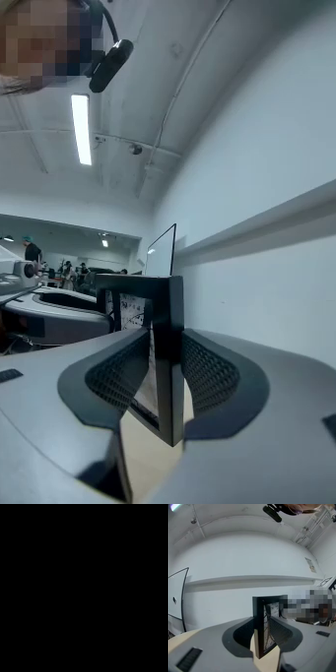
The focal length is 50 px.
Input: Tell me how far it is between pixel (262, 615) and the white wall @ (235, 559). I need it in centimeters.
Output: Approximately 104.6 centimeters.
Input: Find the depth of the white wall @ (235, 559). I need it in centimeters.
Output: Approximately 91.5 centimeters.
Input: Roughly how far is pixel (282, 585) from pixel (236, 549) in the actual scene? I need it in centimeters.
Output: Approximately 118.0 centimeters.
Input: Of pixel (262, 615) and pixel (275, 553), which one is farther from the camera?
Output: Pixel (275, 553).
